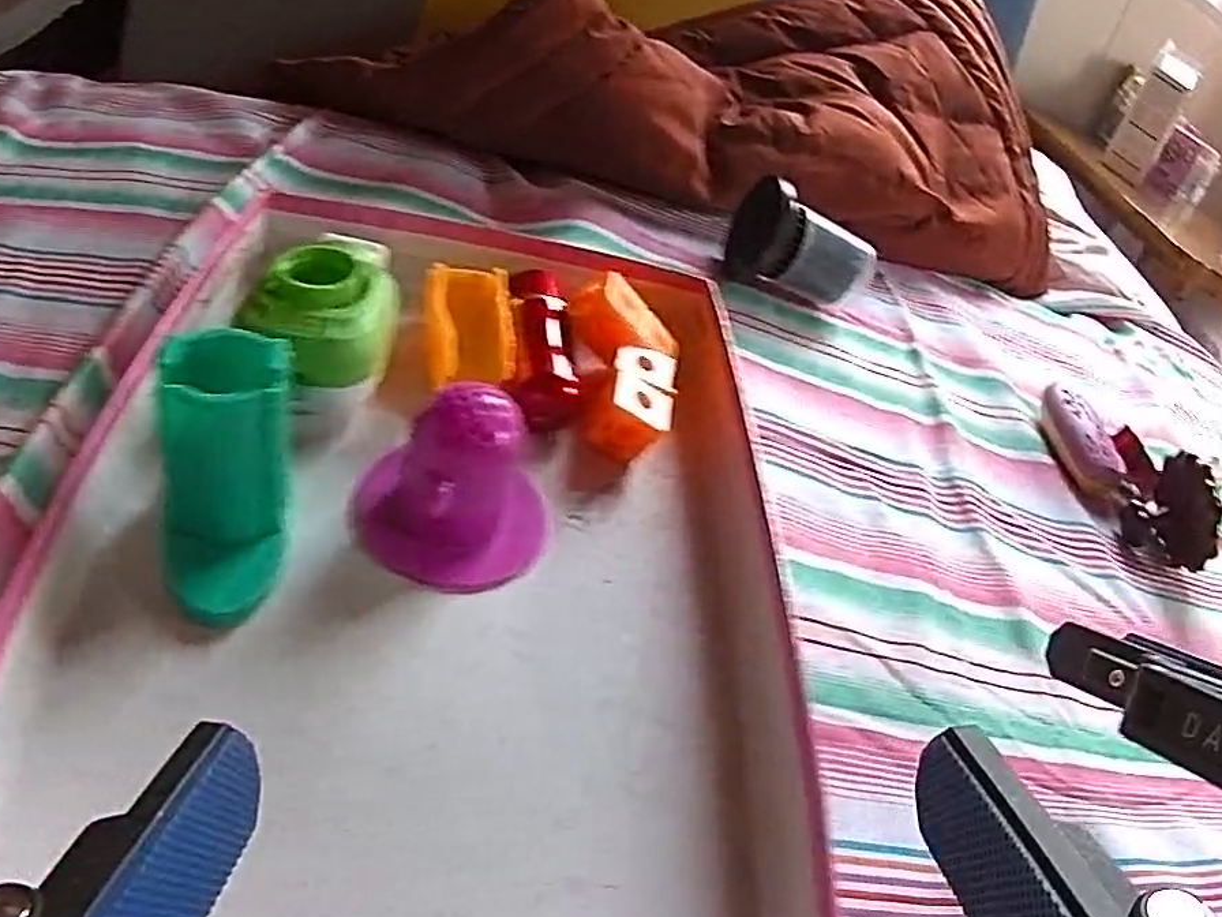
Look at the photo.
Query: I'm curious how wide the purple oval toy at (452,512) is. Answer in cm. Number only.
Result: 5.2
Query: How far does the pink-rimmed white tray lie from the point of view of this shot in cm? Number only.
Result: 17.5
